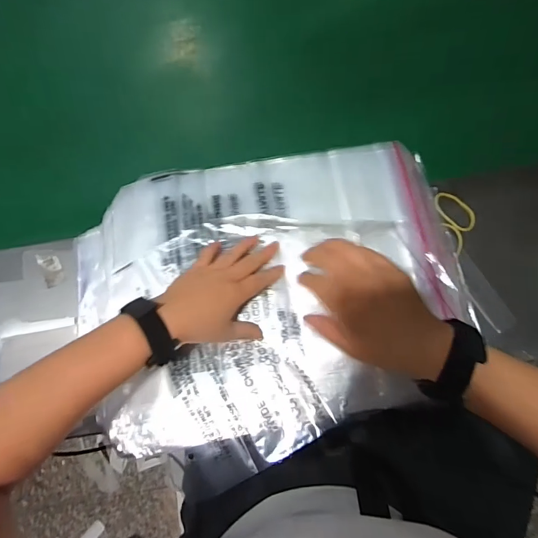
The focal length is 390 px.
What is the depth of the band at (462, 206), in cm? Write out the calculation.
Endpoints: (435, 196), (474, 226)
True span ≈ 6.3 cm
Apparent span = √((474 − 435)² + (226 − 196)²) = 49 px
Distance = focal length × true span / apparent span = 390 × 6.3 / 49 = 50.1 cm
